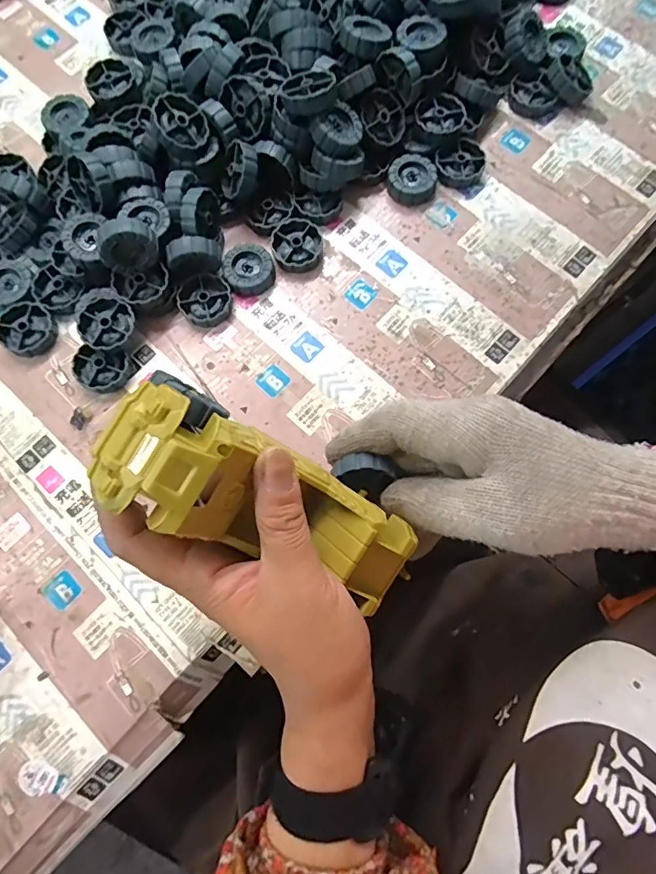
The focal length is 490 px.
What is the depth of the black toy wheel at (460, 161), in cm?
38.7
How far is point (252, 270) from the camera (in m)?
0.365
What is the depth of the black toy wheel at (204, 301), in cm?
36.5
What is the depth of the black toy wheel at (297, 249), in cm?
37.4
